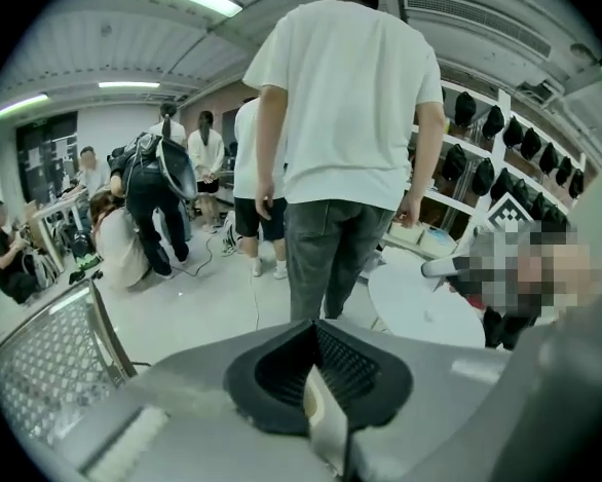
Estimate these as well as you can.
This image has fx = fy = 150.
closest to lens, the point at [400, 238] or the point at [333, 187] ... the point at [333, 187]
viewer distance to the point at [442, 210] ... 51.3 in
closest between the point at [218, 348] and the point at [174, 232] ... the point at [218, 348]
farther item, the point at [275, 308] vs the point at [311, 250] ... the point at [275, 308]
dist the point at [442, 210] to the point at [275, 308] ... 75.8 in
